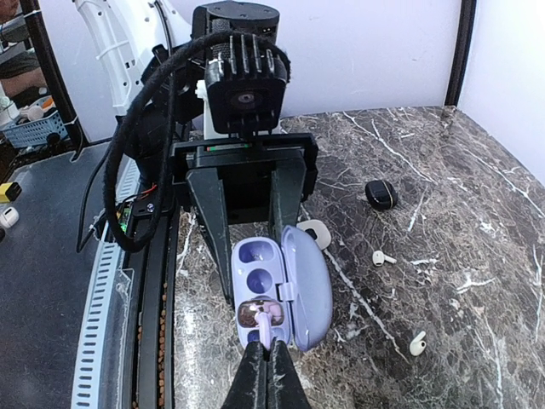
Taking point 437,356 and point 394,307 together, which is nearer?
point 437,356

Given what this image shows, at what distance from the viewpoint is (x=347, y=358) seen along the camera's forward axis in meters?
0.263

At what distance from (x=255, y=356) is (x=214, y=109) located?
0.106m

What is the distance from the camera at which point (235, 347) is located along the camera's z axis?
282 millimetres

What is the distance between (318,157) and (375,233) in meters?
0.190

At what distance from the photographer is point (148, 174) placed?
45.7cm

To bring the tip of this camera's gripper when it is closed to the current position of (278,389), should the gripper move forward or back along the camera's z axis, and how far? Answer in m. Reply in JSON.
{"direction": "back", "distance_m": 0.030}

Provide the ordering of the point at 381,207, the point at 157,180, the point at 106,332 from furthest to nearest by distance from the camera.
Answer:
1. the point at 157,180
2. the point at 381,207
3. the point at 106,332

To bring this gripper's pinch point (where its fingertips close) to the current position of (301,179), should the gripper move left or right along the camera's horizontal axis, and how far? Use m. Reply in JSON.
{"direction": "right", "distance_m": 0.022}

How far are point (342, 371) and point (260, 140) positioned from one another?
0.764ft

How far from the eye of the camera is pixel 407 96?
693mm

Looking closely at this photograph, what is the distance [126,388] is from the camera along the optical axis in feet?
0.806

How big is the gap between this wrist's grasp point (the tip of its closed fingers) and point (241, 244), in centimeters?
6.9

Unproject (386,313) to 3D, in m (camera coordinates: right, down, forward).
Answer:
(0.137, 0.121, 0.293)

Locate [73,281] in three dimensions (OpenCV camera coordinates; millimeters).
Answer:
(-272, 109, 346)

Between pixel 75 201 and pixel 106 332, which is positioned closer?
pixel 106 332

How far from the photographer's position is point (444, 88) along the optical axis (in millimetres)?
685

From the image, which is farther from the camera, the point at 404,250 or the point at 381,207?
the point at 381,207

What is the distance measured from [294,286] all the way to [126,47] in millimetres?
373

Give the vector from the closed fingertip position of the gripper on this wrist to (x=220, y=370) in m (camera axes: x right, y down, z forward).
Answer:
(-0.046, 0.117, 0.171)

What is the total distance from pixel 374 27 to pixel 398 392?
693 millimetres

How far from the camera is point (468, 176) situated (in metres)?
0.444

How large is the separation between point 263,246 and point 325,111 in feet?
2.017

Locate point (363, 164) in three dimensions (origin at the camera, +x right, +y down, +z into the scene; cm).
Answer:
(17.3, -7.2, 48.7)

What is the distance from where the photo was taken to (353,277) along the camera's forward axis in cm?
33.1

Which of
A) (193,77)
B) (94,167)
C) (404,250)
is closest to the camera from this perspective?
(193,77)

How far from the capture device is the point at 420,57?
0.618m
